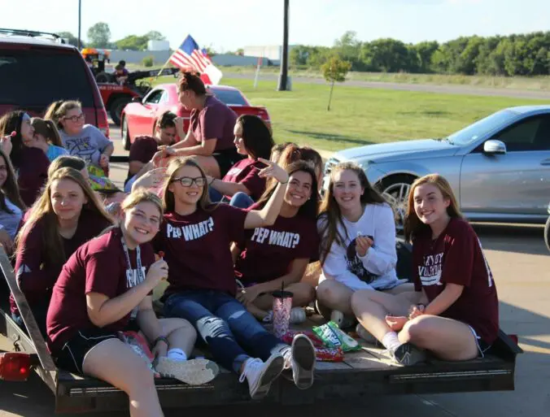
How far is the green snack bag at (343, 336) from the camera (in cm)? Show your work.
Endpoints: (327, 323), (358, 350)
Real size ≈ 24.6 cm
Size in pixels = sqrt((358 - 327)^2 + (350 - 323)^2) = 41 px
Focal length ≈ 920 px
Depth = focal length * real size / size in pixels = 920 * 24.6 / 41 = 552.0 cm
